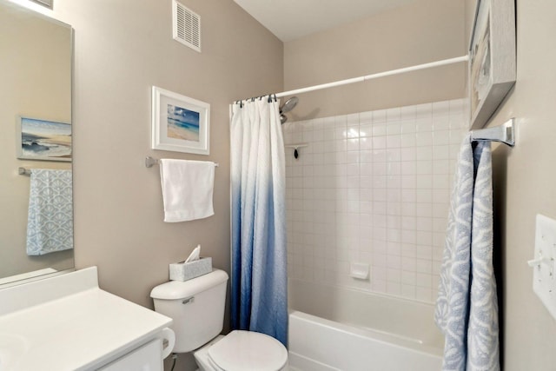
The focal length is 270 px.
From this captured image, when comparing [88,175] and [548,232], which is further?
[88,175]

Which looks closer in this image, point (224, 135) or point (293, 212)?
point (224, 135)

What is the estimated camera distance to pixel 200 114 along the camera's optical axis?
1.73 m

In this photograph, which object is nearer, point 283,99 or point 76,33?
point 76,33

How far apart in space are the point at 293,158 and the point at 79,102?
5.60 feet

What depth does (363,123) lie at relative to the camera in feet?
7.26

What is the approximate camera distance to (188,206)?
160 centimetres

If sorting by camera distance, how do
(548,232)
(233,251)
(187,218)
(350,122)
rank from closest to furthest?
1. (548,232)
2. (187,218)
3. (233,251)
4. (350,122)

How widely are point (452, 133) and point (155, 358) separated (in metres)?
2.15

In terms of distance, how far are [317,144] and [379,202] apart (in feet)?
2.40

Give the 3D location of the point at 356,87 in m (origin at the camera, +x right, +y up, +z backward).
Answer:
(0.67, 0.84, -2.28)

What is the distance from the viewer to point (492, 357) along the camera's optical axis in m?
0.65

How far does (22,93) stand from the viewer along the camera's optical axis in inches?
40.1

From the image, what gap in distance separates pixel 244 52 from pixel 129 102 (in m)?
1.10

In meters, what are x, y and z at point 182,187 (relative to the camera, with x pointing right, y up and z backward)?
(-0.55, -0.01, -1.55)

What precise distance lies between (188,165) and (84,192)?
0.53m

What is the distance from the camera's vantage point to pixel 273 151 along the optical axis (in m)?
1.76

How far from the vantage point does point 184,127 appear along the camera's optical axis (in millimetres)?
1620

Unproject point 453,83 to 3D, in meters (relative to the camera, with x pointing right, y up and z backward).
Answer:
(1.28, 0.74, -1.94)

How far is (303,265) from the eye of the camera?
2.49 metres

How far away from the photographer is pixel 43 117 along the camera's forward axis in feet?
3.50

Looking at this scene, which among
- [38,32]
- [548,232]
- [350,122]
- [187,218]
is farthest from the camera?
[350,122]

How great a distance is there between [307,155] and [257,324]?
4.71 feet
